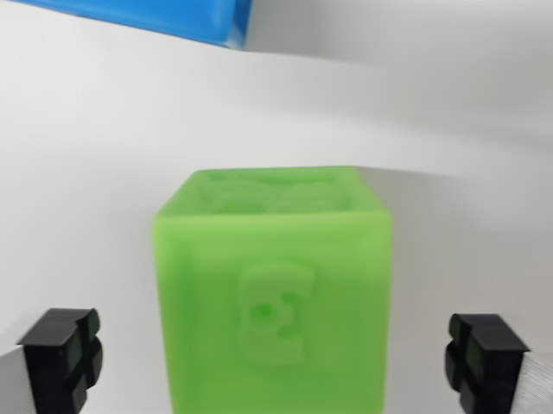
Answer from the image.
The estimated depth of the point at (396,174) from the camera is 147 millimeters.
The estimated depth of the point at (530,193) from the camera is 149 millimeters.
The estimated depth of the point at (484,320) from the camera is 102 millimeters.
